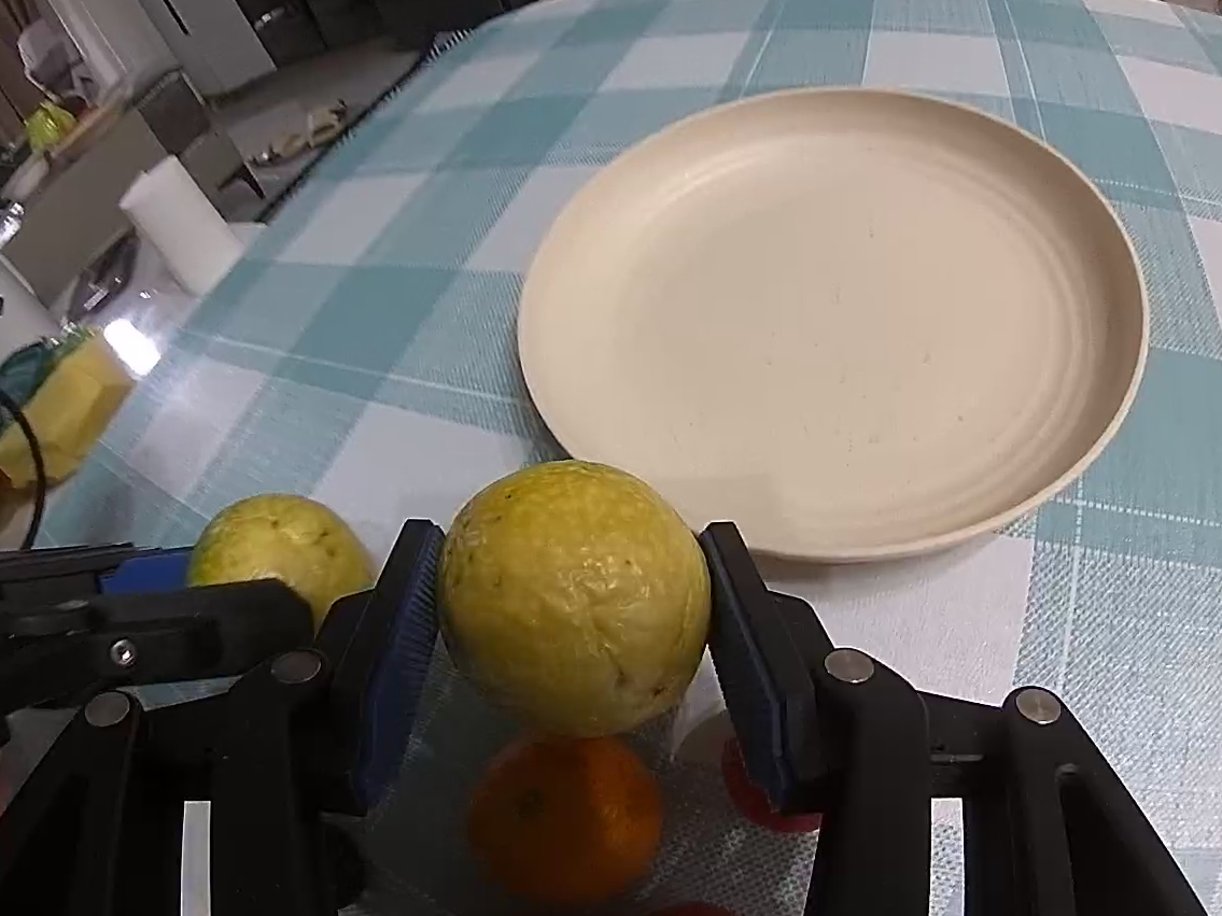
(1) Printing this photo line by line beginning at the top, would the yellow round fruit at (571, 589) start printing earlier than the paper roll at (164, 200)?
Solution: No
(2) If a person has spotted the paper roll, is looking rightward in the picture the right advice for finding the yellow round fruit at (571, 589)?
Solution: Yes
(3) Seen from the camera, does reaching the paper roll from its right put the hand between the yellow round fruit at (571, 589) and the paper roll?
Solution: Yes
(4) Judging sizes from this photo as if everything were the same distance away, would you underestimate or overestimate the size of the paper roll relative to the yellow round fruit at (571, 589)?
Solution: Underestimate
